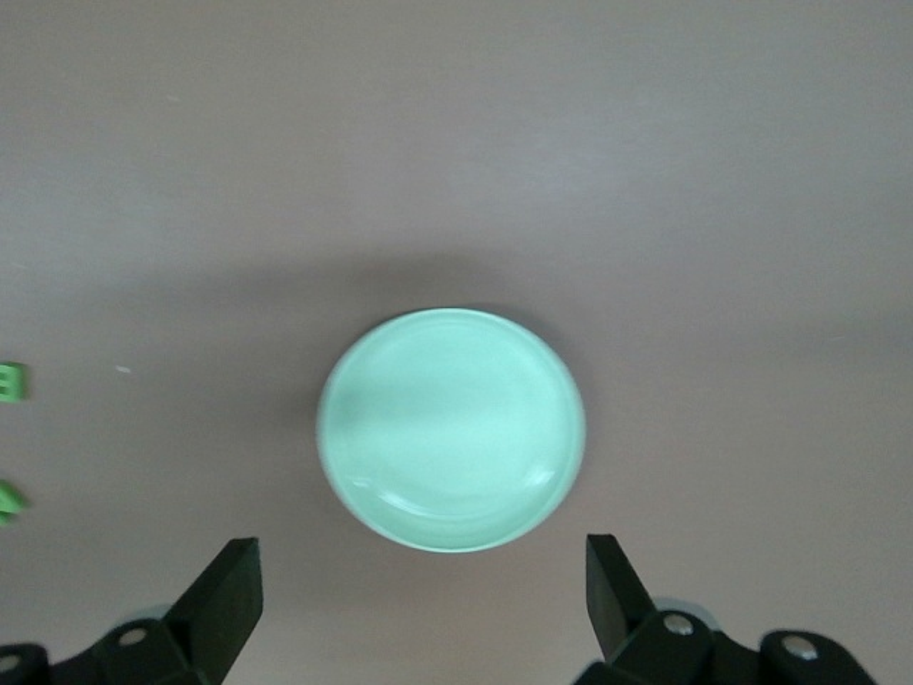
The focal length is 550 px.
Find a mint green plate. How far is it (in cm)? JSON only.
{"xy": [451, 428], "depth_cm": 43.9}
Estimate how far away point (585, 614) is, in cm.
47.9
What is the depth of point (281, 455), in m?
0.452
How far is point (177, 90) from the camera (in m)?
0.392
